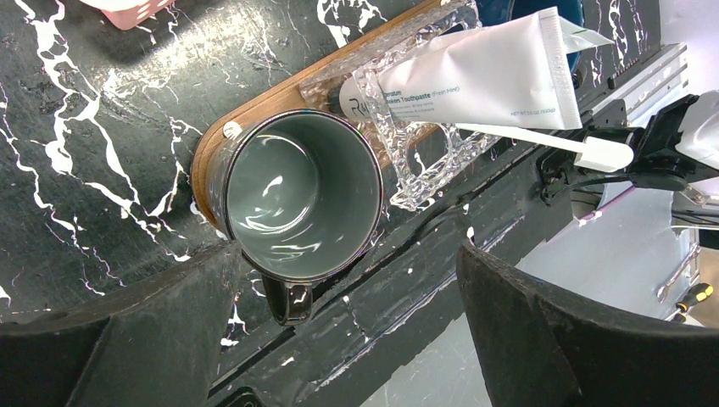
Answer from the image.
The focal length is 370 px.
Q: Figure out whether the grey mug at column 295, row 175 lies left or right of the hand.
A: left
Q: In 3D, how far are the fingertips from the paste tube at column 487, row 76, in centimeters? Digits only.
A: 9.7
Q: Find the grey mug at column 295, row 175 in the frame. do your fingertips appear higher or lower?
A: lower
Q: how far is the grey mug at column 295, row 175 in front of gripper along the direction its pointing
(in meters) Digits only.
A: 0.107
